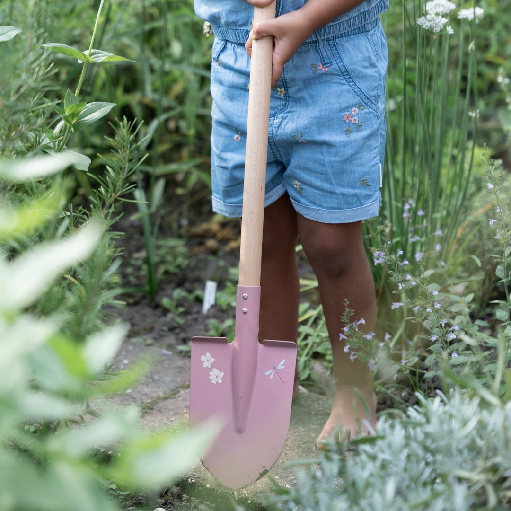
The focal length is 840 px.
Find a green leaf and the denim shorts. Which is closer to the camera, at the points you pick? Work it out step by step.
Green leaf: pixel (161, 455), depth ≈ 62.1 cm
Denim shorts: pixel (307, 127), depth ≈ 106.6 cm
Compare the depths: 62.1 < 106.6
Closer to the camera: green leaf
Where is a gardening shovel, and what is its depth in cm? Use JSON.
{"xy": [247, 363], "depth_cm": 105.9}
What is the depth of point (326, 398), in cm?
126.5
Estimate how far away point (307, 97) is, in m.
1.069
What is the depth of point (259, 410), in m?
1.049
